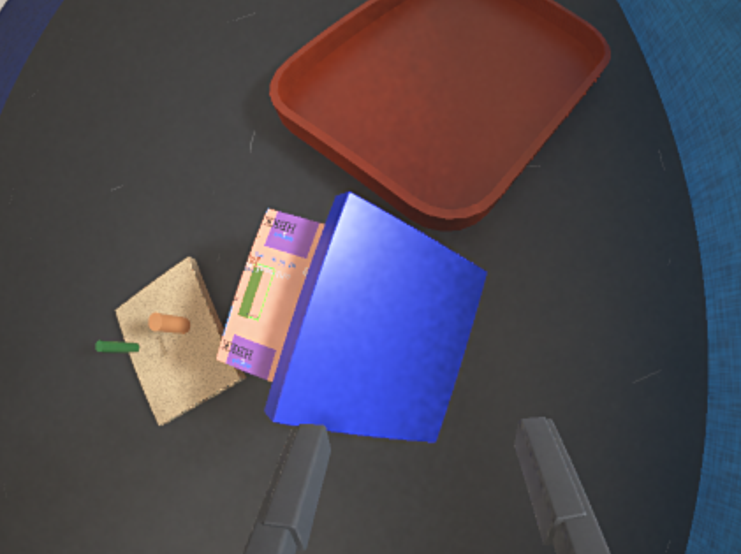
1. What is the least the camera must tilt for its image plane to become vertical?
About 78°
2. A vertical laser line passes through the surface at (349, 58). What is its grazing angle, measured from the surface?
About 90°
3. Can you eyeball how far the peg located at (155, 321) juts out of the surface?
About 36 mm
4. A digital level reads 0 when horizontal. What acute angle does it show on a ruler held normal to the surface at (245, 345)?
About 90°
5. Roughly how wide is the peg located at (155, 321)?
About 12 mm
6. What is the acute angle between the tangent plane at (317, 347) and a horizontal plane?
About 38°
